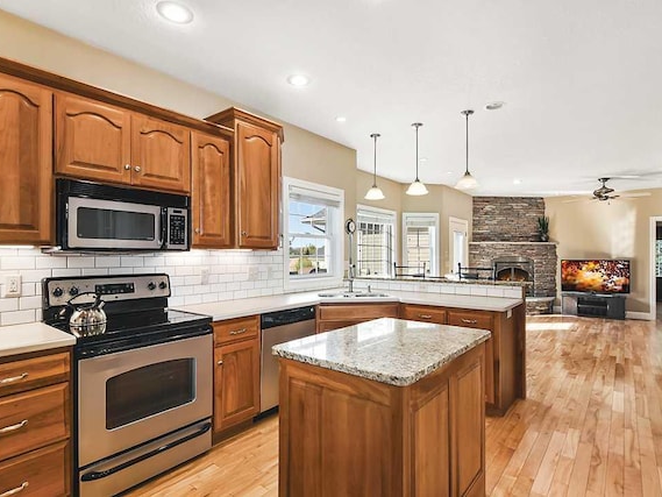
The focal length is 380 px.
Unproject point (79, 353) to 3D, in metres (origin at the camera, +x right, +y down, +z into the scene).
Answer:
(-1.26, 0.53, 1.98)

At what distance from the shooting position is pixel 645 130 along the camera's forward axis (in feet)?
13.7

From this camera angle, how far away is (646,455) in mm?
2465

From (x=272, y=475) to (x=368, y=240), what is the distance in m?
4.52

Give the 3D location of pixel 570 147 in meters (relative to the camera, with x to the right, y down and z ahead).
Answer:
(3.11, -1.31, 4.85)

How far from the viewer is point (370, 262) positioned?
649 cm

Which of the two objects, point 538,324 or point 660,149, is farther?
point 538,324

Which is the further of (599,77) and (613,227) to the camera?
(613,227)

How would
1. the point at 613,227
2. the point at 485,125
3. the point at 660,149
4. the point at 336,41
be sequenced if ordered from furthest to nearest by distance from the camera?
1. the point at 613,227
2. the point at 660,149
3. the point at 485,125
4. the point at 336,41

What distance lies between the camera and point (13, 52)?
7.63 feet

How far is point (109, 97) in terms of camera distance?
2412mm

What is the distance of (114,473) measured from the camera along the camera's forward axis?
6.93 ft

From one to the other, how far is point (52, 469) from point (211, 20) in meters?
2.54

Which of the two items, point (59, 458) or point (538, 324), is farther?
point (538, 324)

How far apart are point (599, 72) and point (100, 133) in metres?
3.55

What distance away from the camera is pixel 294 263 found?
4249 millimetres

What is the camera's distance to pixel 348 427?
4.96 feet

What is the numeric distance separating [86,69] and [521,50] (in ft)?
9.64

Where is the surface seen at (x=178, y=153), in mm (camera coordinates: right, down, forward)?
(-1074, -675, 2759)

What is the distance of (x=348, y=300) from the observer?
11.7ft

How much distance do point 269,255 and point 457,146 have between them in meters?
2.82

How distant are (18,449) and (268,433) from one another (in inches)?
59.4

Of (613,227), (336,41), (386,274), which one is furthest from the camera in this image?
(613,227)
